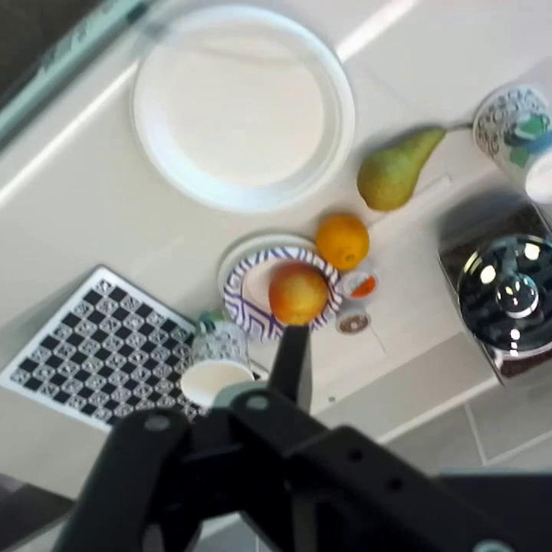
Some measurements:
<question>Would the checkered board @ x=101, y=363 be left of centre in a horizontally flipped copy of this image?
1) yes
2) no</question>
<answer>2)</answer>
<question>Which would a vertical shutter slit moving right-to-left across the frame expose last, the pear or the paper cup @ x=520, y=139?
1) the paper cup
2) the pear</question>
<answer>2)</answer>
<question>Which half of the photo, right or left, would you crop off to keep the pear?
1) left
2) right</question>
<answer>1)</answer>
